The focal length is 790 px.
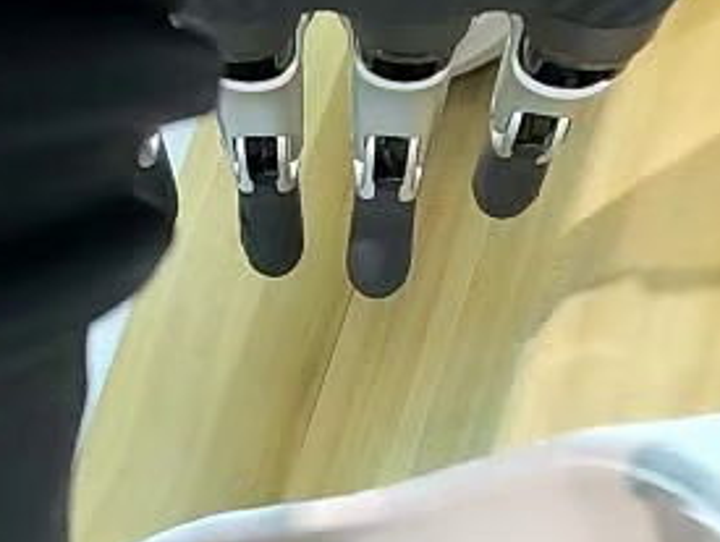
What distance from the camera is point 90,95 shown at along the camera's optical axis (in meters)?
0.049

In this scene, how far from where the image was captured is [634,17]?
0.086 m

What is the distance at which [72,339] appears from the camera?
57 mm

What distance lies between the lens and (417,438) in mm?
202

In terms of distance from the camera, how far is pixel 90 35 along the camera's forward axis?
47 millimetres

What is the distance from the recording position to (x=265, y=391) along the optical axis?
0.944 ft

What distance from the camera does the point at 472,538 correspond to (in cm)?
13.5

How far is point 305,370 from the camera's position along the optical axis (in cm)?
28.8

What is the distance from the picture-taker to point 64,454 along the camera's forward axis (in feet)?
0.197

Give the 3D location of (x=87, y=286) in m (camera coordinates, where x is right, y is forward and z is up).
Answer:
(-0.019, 0.055, -0.001)
